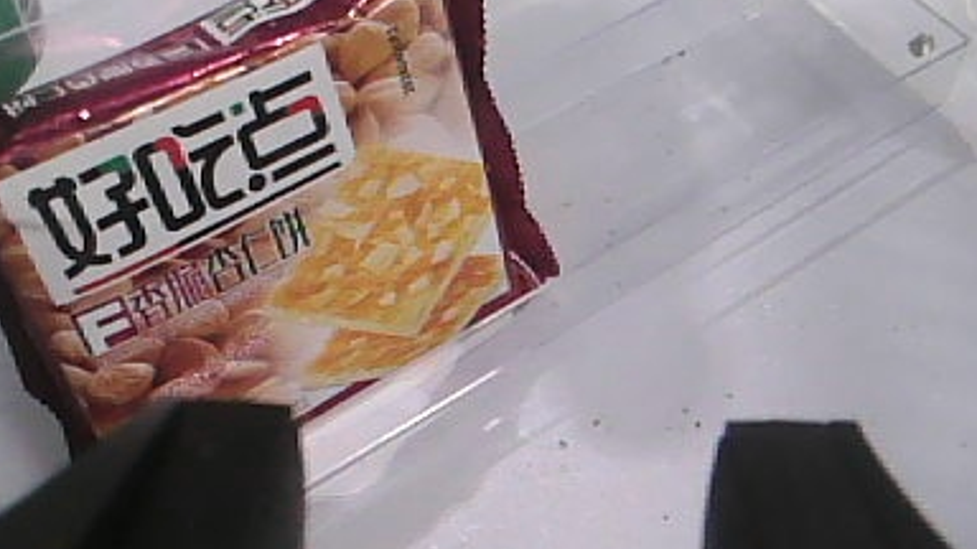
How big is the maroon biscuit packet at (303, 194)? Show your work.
Physical span ≈ 13.7 cm
Edge pixels: (2, 325), (497, 110)
Span in pixels = √((497 − 2)² + (325 − 110)²) = 540 px
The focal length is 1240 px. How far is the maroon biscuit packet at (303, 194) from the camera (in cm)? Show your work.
Depth = focal length × physical span / span in pixels = 1240 × 13.7 / 540 = 31.5 cm
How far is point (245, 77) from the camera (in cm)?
29.0
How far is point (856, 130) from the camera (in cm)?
44.8
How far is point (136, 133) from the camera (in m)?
0.28
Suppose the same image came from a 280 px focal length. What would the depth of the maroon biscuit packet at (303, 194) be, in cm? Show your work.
Depth = focal length × physical span / span in pixels = 280 × 13.7 / 540 = 7.1 cm
